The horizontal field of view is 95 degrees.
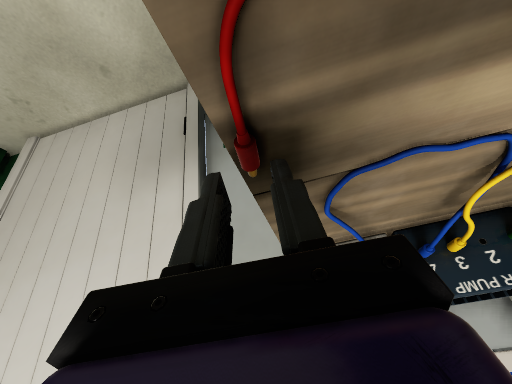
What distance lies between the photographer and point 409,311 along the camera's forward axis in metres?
0.05

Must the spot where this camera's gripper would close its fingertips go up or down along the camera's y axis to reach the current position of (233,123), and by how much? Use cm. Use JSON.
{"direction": "up", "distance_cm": 4.0}

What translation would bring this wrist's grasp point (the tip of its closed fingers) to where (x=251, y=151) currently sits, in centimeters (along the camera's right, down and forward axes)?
(0.1, -2.3, 0.5)

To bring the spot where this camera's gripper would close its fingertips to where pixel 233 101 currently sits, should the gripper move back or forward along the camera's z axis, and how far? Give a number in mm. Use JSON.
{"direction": "back", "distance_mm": 23}

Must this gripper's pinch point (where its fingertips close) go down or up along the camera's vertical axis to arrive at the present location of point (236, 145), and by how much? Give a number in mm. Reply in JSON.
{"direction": "up", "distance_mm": 26}

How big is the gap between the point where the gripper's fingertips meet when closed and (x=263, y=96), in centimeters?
5.5

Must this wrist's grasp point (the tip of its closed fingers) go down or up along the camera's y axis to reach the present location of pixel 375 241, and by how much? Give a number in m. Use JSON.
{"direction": "down", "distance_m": 0.019}

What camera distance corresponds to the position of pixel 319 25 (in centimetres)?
11.1

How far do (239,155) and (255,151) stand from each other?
12mm

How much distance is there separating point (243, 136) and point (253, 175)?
44 millimetres

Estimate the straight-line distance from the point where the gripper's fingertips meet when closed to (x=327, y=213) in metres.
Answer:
0.14

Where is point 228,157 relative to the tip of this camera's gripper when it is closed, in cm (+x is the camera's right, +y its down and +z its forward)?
(-9.2, -11.5, 66.0)

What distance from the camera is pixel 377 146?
0.20 m

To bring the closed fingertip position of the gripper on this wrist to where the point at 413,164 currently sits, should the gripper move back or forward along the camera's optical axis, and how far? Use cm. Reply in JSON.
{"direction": "forward", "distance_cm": 7.3}

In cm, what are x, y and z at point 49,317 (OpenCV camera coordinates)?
(-56.5, 34.3, 63.7)

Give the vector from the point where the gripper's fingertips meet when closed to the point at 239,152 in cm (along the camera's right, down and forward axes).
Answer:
(-0.7, -2.2, 0.6)

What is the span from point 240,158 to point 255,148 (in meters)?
0.01

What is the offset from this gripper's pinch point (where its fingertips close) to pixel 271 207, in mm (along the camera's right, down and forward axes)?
(22, 22, 110)

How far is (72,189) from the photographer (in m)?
0.88

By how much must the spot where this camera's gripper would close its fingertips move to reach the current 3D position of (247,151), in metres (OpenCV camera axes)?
(-0.002, -0.022, 0.004)
